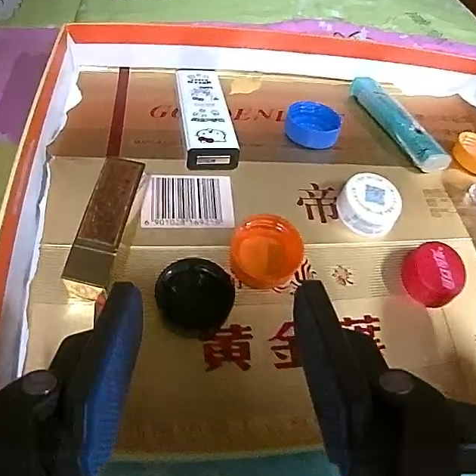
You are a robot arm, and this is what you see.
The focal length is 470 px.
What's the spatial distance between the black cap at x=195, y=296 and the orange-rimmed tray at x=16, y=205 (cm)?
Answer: approx. 8.0 centimeters
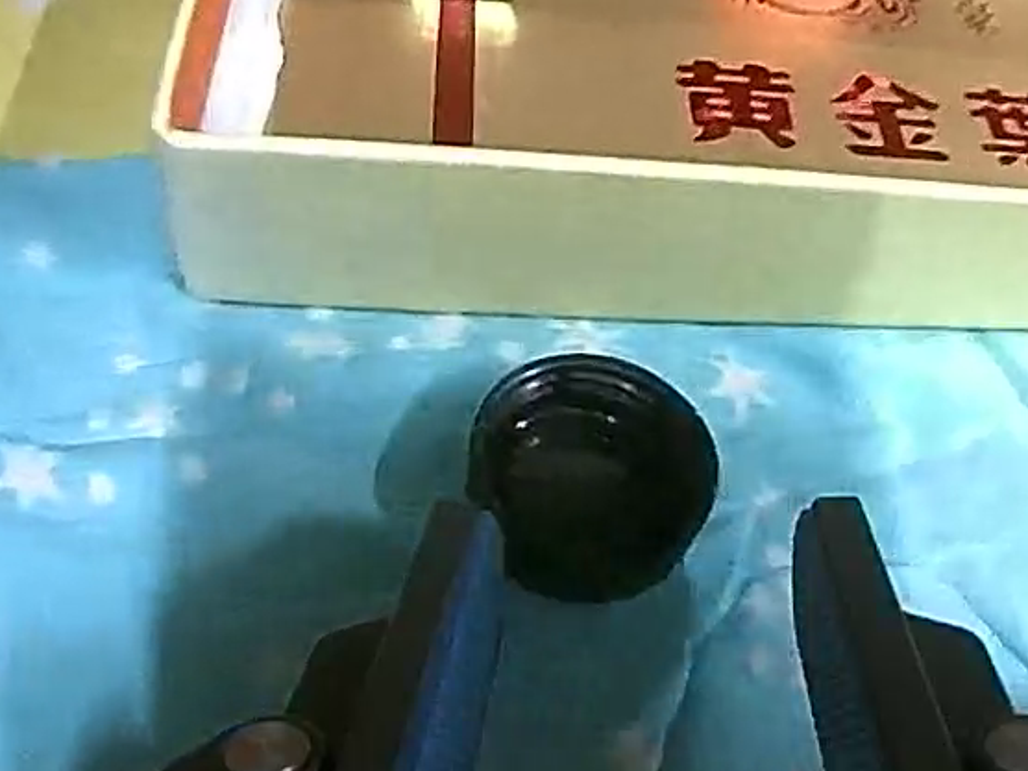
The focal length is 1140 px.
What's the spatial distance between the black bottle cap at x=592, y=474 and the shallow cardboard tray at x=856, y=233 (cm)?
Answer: approx. 4.6 centimeters
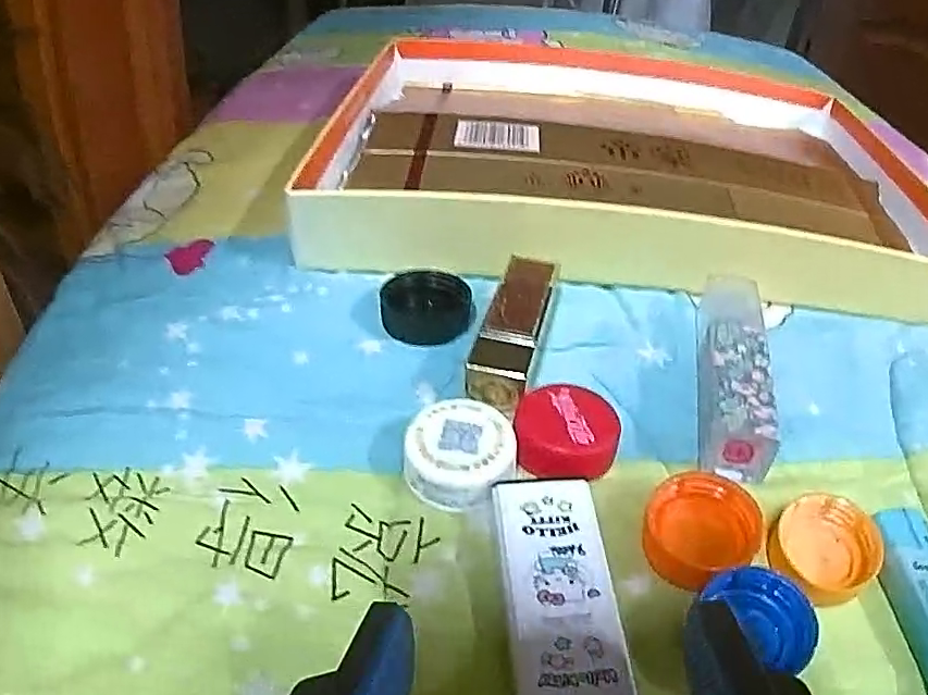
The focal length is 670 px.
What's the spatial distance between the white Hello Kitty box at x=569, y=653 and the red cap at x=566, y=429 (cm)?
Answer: approx. 6.4 centimeters
